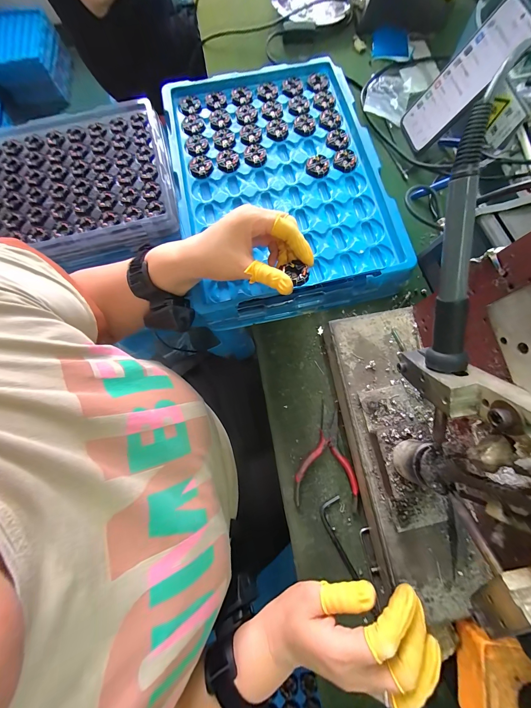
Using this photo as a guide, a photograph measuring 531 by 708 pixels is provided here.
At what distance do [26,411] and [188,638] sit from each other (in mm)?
212

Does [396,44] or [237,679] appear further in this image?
[396,44]

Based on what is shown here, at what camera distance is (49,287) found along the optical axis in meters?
0.269

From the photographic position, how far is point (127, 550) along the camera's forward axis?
0.202 m

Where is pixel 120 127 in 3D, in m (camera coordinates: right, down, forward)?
(-0.270, -0.427, 0.495)

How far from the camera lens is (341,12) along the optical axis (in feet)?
1.622

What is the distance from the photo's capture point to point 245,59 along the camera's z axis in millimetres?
493

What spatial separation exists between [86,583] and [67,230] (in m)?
0.498

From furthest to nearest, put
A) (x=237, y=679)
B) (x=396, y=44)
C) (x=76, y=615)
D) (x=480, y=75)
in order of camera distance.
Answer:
1. (x=396, y=44)
2. (x=480, y=75)
3. (x=237, y=679)
4. (x=76, y=615)

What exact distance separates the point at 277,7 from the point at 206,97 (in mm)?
313

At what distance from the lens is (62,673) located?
6.15 inches

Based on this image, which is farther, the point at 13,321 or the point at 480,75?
the point at 480,75

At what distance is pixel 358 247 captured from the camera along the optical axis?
1.073 feet

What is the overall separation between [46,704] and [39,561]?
66mm

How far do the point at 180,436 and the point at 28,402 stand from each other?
126 millimetres

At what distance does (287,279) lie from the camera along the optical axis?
246mm

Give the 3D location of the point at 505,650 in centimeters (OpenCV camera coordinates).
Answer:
(19.9, 24.3, 21.8)

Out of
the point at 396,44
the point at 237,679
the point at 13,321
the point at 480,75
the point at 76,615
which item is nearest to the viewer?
the point at 76,615

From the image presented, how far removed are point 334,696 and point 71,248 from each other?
0.688 meters

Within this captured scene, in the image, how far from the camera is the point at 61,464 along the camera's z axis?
7.00 inches

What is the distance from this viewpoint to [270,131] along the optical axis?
376 millimetres

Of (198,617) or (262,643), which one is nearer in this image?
(198,617)

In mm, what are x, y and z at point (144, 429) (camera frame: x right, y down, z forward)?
(-104, 65, 238)
